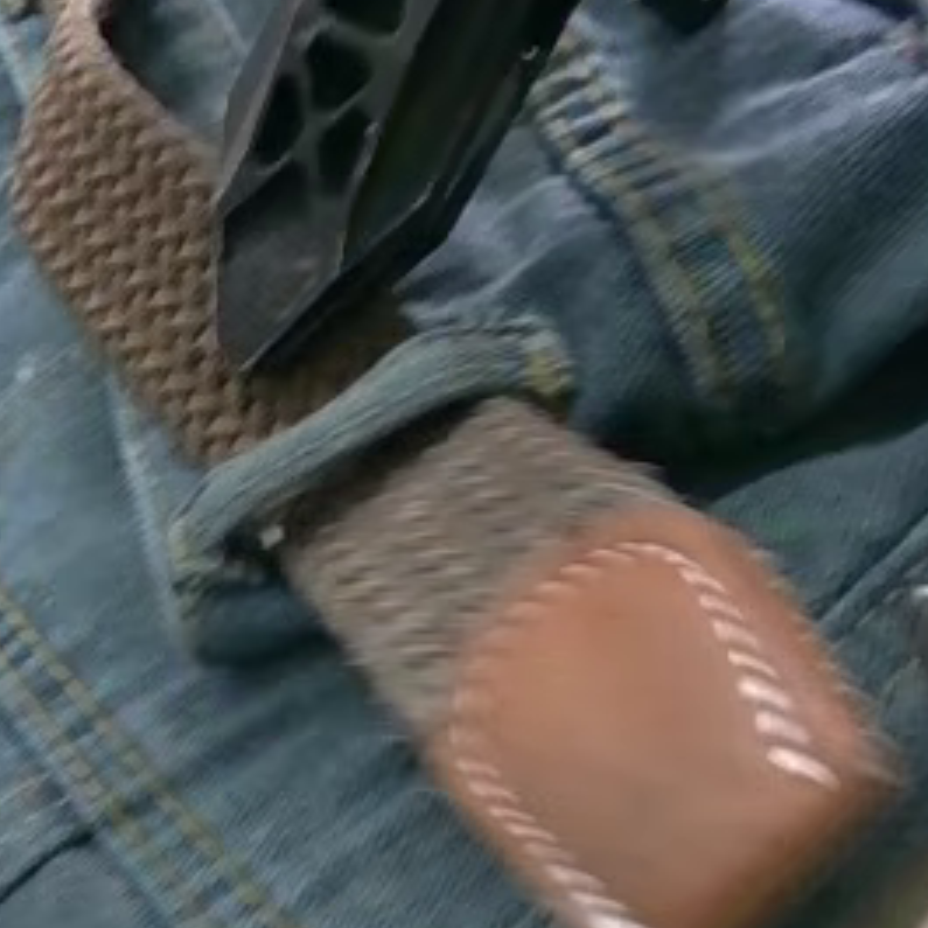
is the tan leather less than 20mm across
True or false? False.
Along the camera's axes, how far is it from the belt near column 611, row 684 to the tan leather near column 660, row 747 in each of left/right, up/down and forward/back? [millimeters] 3mm to the right / 5mm down / 5mm back.
